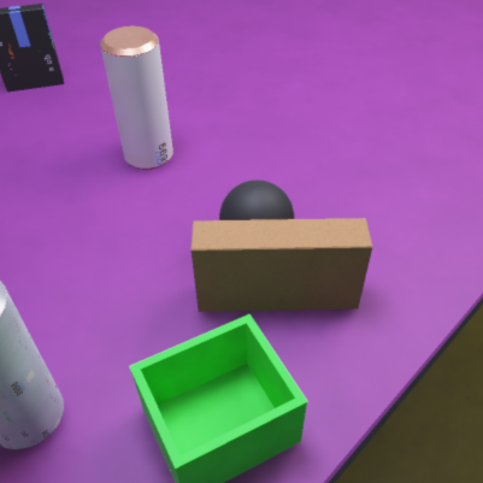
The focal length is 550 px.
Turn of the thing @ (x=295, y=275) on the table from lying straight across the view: 1 deg
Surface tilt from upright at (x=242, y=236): 90 deg
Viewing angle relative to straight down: 44 deg
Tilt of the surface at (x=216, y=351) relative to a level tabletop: 90 deg
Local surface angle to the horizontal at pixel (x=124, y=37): 0 deg
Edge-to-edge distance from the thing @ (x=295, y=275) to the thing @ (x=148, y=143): 6.6 inches
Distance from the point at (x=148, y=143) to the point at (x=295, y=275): 9.1 inches
